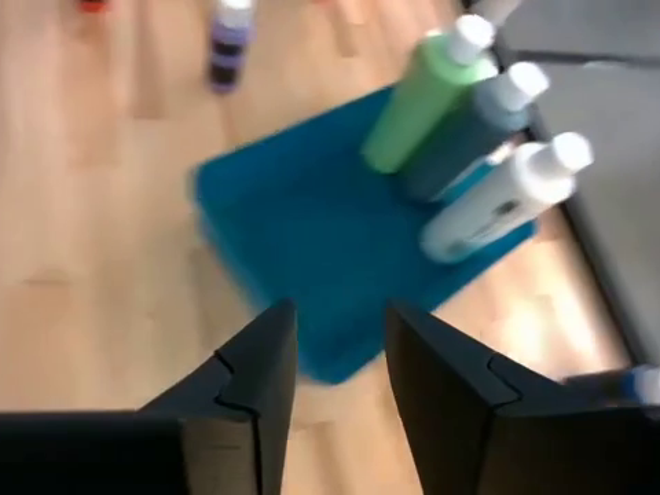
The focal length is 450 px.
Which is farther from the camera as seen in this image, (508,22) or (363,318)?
(508,22)

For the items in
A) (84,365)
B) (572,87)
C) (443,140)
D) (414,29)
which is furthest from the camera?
(572,87)

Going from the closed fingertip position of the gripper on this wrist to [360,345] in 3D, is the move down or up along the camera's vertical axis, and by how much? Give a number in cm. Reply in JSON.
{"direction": "down", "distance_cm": 6.4}

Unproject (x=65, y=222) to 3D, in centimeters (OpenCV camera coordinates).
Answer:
(-20.7, -2.0, 33.7)

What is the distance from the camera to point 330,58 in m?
0.493

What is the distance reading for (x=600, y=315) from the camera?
48.0cm

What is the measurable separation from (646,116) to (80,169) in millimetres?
2644

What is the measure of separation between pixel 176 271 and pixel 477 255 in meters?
0.275

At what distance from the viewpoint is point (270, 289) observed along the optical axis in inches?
14.65

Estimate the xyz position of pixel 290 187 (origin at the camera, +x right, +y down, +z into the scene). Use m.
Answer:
(-0.037, -0.056, 0.415)

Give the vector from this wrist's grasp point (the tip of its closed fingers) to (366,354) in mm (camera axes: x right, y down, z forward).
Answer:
(21, 58, 212)

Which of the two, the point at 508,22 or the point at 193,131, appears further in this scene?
the point at 508,22

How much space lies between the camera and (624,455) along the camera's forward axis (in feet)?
0.128

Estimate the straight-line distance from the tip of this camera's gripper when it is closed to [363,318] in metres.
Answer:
0.285

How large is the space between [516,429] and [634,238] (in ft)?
7.239

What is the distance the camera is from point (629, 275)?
1798mm

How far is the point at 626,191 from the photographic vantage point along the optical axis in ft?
6.488

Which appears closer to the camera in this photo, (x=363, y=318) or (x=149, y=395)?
(x=149, y=395)

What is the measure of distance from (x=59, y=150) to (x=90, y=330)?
0.507 feet

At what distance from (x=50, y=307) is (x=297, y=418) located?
0.657ft

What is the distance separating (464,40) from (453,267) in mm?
205

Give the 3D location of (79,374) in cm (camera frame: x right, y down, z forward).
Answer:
(-17.6, 8.9, 30.3)

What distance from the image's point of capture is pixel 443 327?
8.7cm

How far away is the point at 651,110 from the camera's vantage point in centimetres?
227.3

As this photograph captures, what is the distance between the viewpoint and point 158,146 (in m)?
0.387

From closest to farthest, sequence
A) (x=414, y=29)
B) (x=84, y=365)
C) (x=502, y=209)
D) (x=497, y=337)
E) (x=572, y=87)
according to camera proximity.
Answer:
(x=84, y=365) → (x=502, y=209) → (x=497, y=337) → (x=414, y=29) → (x=572, y=87)

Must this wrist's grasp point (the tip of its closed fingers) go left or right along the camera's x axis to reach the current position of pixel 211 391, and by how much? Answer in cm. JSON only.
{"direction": "left", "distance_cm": 2.1}
